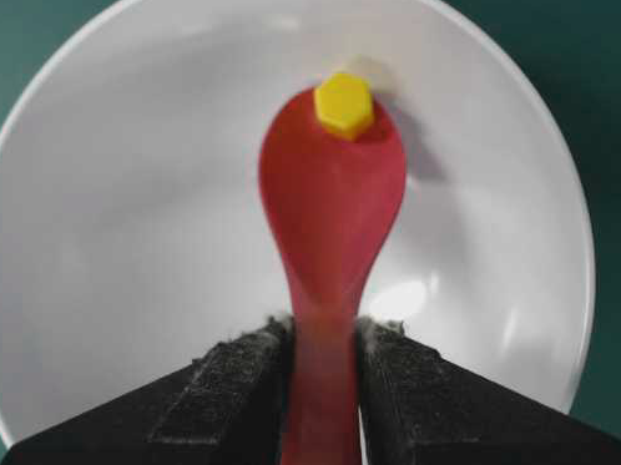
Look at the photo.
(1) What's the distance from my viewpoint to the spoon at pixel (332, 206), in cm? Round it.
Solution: Looks like 18 cm.
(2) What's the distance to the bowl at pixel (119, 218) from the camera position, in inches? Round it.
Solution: 9 in, roughly.
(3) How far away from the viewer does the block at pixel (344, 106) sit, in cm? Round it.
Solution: 20 cm from the camera.
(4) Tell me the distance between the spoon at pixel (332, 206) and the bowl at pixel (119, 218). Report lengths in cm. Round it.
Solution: Close to 7 cm.
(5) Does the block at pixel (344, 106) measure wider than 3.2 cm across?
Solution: No
